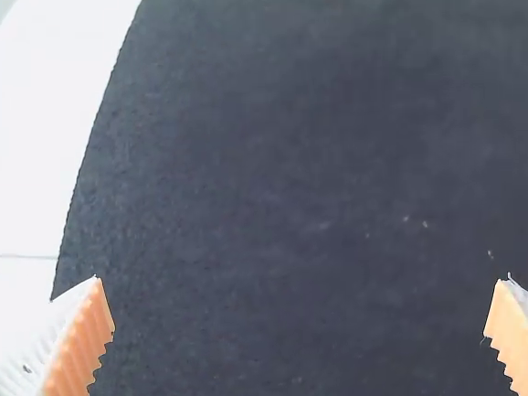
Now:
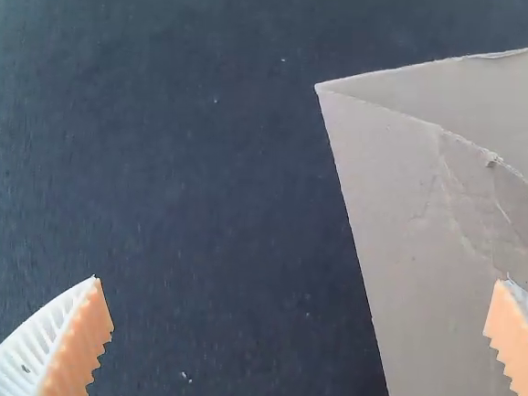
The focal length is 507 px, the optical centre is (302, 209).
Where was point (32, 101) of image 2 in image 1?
[383, 75]
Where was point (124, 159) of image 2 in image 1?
[455, 126]
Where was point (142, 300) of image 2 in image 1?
[466, 205]
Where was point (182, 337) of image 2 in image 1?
[489, 231]
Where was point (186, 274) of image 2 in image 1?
[494, 197]
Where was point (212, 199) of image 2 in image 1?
[509, 162]
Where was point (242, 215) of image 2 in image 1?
[525, 174]
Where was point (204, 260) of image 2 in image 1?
[504, 192]
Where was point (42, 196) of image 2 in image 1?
[398, 132]
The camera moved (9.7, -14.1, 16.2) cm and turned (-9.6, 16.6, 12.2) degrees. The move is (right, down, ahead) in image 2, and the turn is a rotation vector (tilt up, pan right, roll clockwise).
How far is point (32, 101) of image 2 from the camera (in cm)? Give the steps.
Same point in image 1: (383, 75)
Lens distortion: too large to triangulate
Depth by eye ≈ 30.4 cm
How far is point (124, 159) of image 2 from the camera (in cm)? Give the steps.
Same point in image 1: (455, 126)
Lens distortion: too large to triangulate
Depth by eye ≈ 29.8 cm
